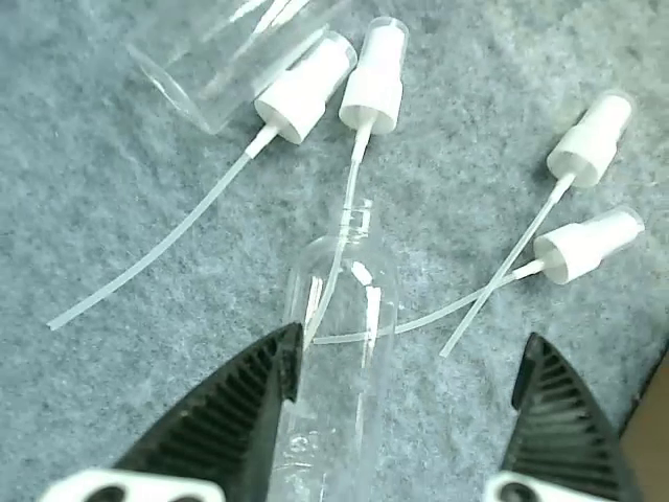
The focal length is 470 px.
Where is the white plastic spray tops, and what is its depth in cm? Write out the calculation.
Pixel: (585, 246)
Edges: (542, 264), (642, 222)
Size in the image = sqrt((642 - 542)^2 + (264 - 222)^2) = 108 px
True size: about 4.8 cm
Distance from the camera = focal length * true size / size in the image = 470 * 4.8 / 108 = 20.9 cm
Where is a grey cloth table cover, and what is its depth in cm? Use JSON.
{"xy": [105, 187], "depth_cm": 18.0}
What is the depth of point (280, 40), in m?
0.195
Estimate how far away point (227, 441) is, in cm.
8.7
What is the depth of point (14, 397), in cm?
17.5
